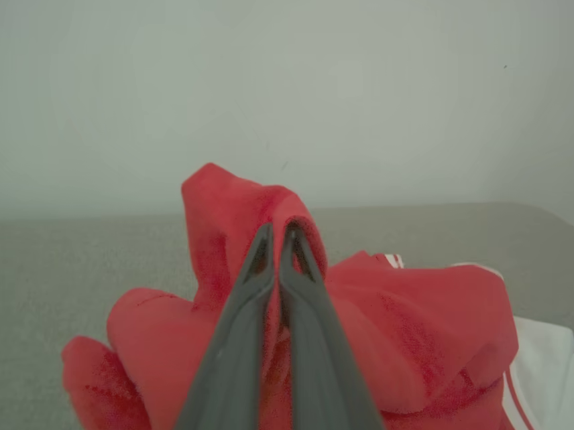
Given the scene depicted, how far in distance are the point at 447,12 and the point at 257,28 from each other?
0.298 meters

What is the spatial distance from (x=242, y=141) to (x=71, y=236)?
0.934 ft

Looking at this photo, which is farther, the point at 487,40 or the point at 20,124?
the point at 487,40

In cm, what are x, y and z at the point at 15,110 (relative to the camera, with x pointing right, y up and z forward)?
(-36.9, 14.3, 42.0)

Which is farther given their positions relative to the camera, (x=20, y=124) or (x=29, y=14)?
(x=20, y=124)

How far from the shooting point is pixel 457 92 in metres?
0.586

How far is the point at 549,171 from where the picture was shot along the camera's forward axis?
0.754 m

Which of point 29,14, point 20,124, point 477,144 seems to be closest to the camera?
point 29,14

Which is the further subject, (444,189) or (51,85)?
(444,189)

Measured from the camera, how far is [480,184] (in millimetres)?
718

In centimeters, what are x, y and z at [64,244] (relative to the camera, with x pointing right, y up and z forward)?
(-23.9, -3.1, 33.5)

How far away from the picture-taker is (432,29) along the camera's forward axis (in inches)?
20.31

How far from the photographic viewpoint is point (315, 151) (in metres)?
0.574

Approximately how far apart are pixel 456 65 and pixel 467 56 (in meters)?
0.023

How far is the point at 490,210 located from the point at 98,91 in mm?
625

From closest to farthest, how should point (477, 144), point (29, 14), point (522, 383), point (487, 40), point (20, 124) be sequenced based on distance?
point (522, 383) → point (29, 14) → point (20, 124) → point (487, 40) → point (477, 144)

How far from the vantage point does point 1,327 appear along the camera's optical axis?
9.30 inches

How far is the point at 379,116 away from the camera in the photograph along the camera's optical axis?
572 millimetres

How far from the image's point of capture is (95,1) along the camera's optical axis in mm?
387

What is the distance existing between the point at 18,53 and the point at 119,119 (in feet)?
0.456

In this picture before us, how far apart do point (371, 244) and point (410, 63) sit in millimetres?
324

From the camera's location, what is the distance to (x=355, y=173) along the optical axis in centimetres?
61.9

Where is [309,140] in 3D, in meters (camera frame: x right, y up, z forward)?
(0.039, 0.127, 0.559)
